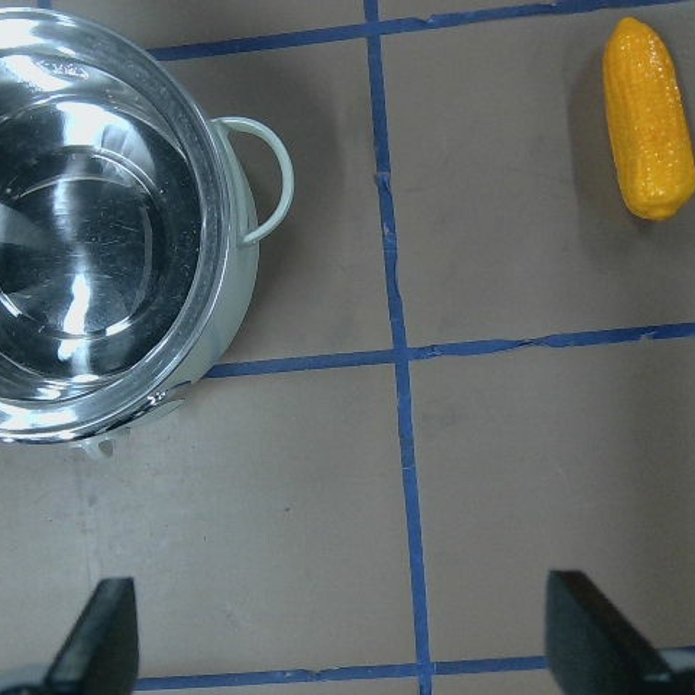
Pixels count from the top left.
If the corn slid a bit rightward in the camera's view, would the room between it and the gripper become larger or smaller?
larger
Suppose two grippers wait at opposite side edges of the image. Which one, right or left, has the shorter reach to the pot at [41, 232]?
left
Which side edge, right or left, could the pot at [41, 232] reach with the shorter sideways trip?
left
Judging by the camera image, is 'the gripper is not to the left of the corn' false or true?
false
